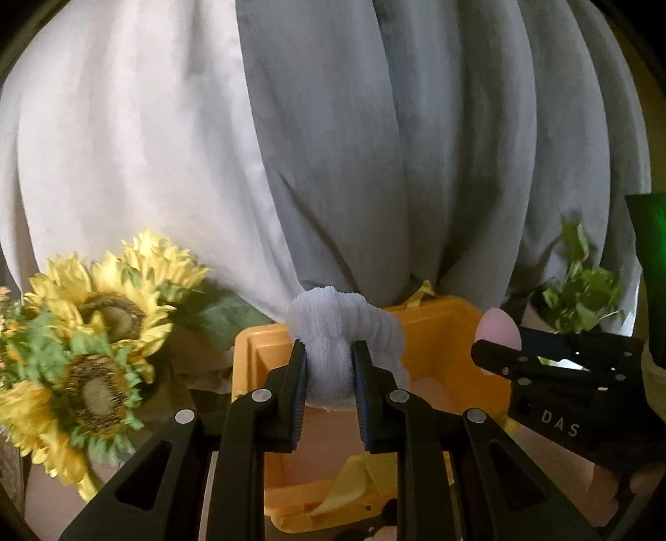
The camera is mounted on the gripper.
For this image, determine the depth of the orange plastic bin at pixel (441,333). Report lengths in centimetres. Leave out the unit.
32.5
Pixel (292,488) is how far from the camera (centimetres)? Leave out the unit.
11.7
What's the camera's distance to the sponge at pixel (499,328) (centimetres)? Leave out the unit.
14.8
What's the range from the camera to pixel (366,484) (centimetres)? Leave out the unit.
11.6
